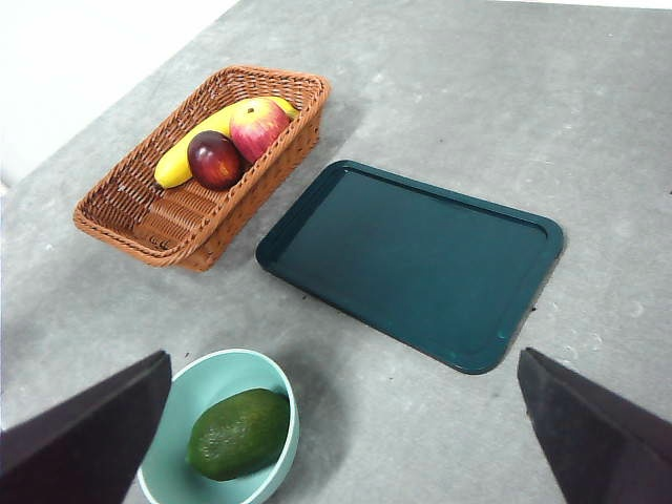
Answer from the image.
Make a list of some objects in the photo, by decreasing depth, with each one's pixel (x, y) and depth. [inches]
1. yellow banana: [172, 169], 22.1 in
2. brown wicker basket: [190, 226], 21.2 in
3. red apple: [213, 160], 20.6 in
4. red apple: [254, 126], 20.5 in
5. dark green tray: [450, 276], 16.5 in
6. mint green bowl: [164, 475], 13.3 in
7. green avocado: [244, 433], 13.1 in

